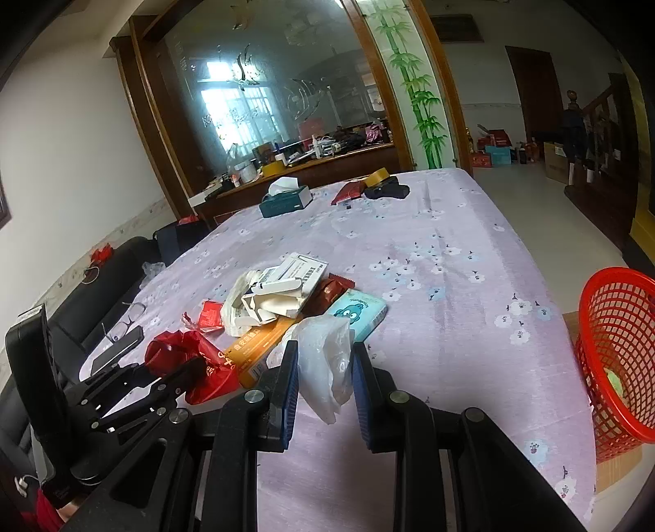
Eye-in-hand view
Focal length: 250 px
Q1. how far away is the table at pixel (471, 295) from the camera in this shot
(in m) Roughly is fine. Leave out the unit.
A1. 0.24

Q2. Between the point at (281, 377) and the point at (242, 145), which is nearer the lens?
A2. point at (281, 377)

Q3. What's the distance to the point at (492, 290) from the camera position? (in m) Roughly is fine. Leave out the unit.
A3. 0.23

